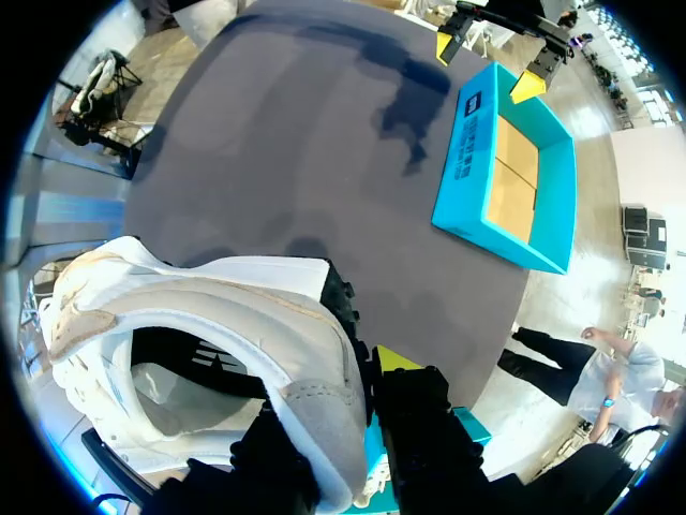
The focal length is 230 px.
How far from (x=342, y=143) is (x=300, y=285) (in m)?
0.330

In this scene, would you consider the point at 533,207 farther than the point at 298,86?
Yes

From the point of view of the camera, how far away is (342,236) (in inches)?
14.71

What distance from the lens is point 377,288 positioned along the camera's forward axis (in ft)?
1.296

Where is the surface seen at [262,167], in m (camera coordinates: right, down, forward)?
(-0.164, -0.163, 0.335)

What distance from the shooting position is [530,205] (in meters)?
0.438

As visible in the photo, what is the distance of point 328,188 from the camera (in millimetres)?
360

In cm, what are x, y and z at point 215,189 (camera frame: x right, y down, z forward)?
(-24.9, -13.0, 32.3)

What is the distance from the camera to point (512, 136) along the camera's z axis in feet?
1.353

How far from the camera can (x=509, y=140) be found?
0.411 metres

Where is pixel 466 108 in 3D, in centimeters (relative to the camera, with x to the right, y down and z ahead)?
(22.0, -31.4, 33.9)

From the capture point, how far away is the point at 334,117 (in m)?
0.346

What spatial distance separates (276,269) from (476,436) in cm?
55.1

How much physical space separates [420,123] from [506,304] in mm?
453

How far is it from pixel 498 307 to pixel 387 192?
0.372m

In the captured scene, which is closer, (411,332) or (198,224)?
(198,224)

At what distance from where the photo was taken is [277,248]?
35.6cm

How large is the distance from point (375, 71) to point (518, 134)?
1.316 feet

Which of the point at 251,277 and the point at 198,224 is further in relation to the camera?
the point at 198,224

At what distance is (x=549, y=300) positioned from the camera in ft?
5.110

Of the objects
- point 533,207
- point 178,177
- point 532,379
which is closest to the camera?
point 178,177

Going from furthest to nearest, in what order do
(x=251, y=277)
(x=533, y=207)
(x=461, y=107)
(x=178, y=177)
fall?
(x=533, y=207)
(x=461, y=107)
(x=178, y=177)
(x=251, y=277)

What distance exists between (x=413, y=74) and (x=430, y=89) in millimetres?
52
